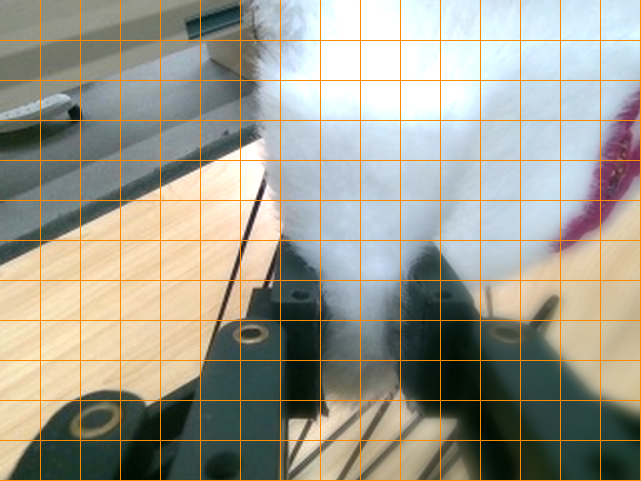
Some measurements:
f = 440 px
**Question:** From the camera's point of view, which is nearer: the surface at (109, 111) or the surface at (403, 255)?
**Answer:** the surface at (403, 255)

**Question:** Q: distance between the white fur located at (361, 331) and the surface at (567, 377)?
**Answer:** 4.1 cm

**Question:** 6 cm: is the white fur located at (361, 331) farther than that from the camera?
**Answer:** yep

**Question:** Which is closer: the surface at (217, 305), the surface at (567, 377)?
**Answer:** the surface at (567, 377)

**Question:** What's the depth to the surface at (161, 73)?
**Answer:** 194.5 cm

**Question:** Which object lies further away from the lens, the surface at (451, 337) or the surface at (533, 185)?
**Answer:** the surface at (533, 185)

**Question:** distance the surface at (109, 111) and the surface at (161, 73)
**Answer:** 35.2 cm

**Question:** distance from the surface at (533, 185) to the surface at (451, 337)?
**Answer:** 4.6 cm

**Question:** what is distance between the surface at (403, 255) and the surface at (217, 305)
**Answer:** 30.5 cm

